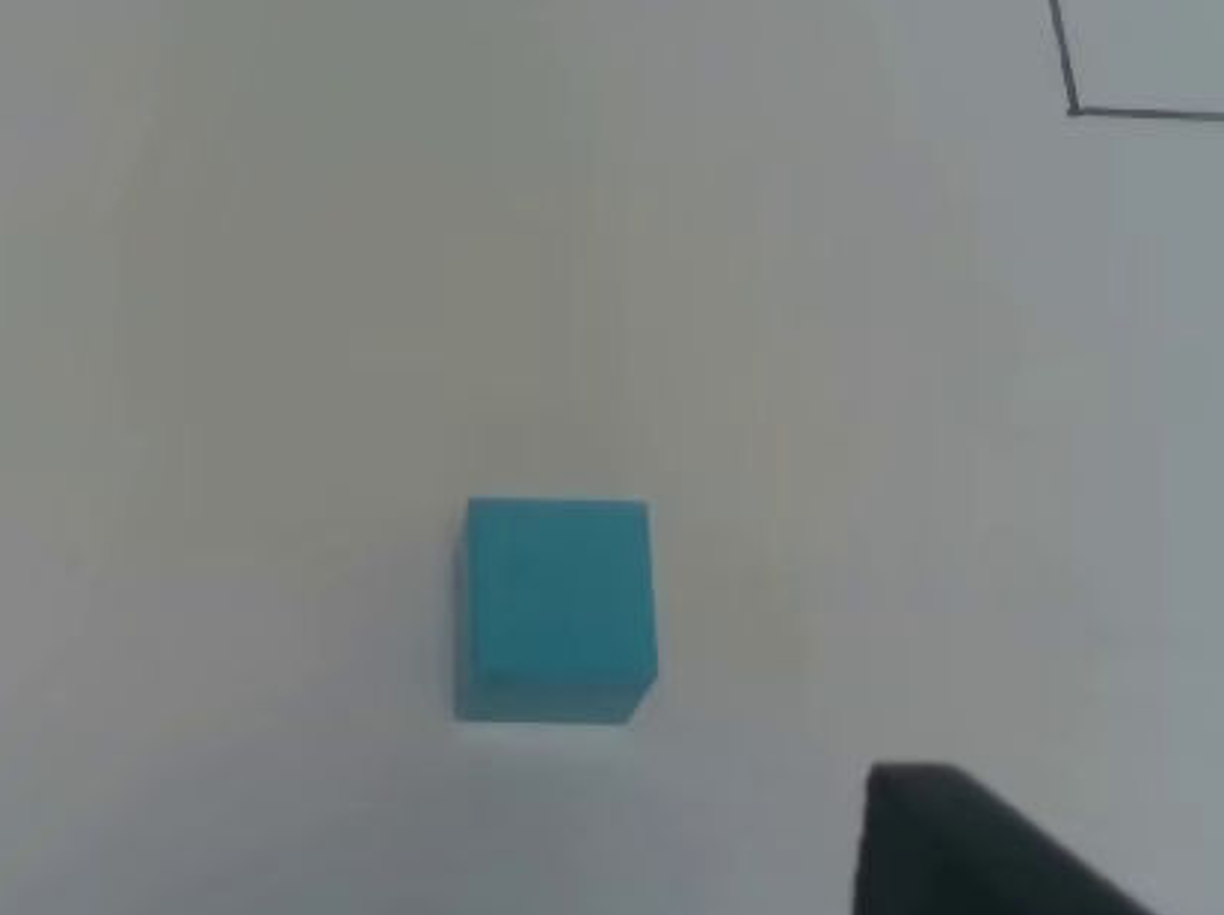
1. What distance separates the cyan-blue cube from the camera? Round it. Reply in plain English.
The camera sees the cyan-blue cube at a depth of 37 cm.
2. Let's figure out how wide the cyan-blue cube is. Round it. Reply in plain English.
The cyan-blue cube has a width of 4 cm.
